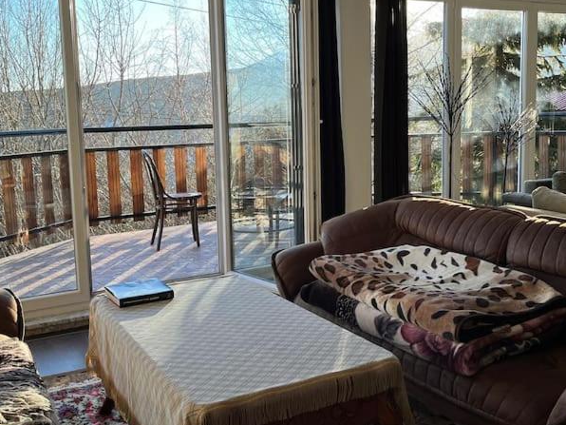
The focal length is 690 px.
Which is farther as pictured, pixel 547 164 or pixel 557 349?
pixel 547 164

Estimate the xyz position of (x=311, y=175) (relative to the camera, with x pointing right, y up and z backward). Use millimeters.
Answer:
(184, 244, -4516)

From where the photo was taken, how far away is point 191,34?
6617mm

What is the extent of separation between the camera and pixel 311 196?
454 cm

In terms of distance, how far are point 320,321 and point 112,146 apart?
4628mm

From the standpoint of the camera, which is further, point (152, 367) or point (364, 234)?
point (364, 234)

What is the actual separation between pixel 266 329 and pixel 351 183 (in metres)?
2.69

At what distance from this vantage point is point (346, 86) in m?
5.01

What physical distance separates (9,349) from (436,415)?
5.76 ft

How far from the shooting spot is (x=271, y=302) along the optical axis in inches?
114

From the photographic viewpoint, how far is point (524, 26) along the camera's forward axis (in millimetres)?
6044

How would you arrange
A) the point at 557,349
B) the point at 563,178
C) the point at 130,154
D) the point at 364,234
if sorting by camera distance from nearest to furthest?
the point at 557,349
the point at 364,234
the point at 563,178
the point at 130,154

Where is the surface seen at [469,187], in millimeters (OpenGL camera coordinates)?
(1619, 216, -5983)

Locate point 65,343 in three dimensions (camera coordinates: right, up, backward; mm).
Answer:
(-1274, -765, -4038)

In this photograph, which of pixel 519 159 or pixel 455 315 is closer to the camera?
pixel 455 315

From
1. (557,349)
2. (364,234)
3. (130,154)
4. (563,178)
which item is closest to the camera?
(557,349)

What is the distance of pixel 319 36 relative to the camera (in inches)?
191

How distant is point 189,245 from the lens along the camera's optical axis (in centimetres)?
648

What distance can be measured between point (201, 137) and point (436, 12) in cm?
281

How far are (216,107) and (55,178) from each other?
124 centimetres

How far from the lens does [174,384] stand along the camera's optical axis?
213 cm

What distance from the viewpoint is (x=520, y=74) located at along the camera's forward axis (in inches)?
240

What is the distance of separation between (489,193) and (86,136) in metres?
3.89
